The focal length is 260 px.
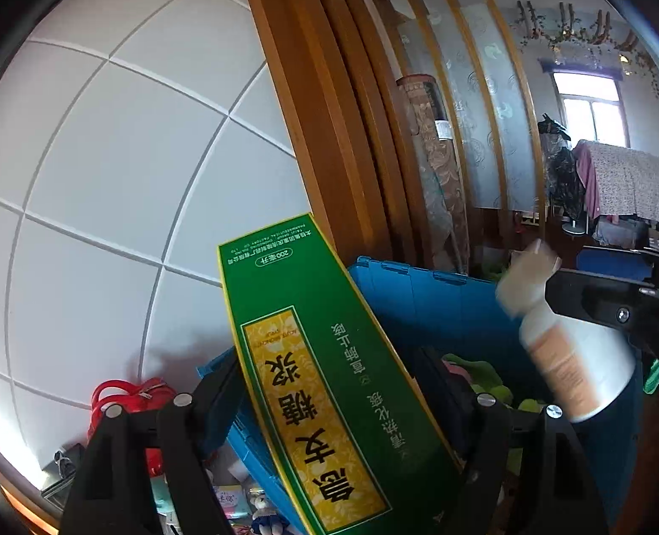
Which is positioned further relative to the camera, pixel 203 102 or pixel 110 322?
pixel 203 102

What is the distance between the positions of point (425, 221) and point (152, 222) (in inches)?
37.15

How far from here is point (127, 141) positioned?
407mm

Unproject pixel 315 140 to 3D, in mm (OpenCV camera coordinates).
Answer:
(-38, -340, 634)

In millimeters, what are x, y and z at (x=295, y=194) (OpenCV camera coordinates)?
(-102, -218, 753)

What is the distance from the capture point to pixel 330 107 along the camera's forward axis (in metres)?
0.638

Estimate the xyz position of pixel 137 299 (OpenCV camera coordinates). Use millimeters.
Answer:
(-448, 68, 481)

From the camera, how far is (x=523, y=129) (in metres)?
0.854

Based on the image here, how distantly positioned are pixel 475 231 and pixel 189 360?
1525mm

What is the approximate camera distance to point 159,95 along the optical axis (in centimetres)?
42.6

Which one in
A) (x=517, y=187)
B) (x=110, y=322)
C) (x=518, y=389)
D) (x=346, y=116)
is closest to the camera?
(x=518, y=389)

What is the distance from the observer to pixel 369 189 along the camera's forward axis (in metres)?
0.742

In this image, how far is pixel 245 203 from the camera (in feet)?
2.128

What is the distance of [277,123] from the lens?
0.671 metres

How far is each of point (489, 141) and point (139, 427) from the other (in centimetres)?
147.4

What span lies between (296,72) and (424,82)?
0.674 metres

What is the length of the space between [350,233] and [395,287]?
1.018ft

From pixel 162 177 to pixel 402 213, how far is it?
748 mm

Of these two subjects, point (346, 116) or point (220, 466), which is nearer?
point (220, 466)

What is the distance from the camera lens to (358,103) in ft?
2.279

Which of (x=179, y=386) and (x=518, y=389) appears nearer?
(x=518, y=389)

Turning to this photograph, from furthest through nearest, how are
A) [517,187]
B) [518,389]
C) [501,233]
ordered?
[501,233] → [517,187] → [518,389]

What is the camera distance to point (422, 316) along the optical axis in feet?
1.545
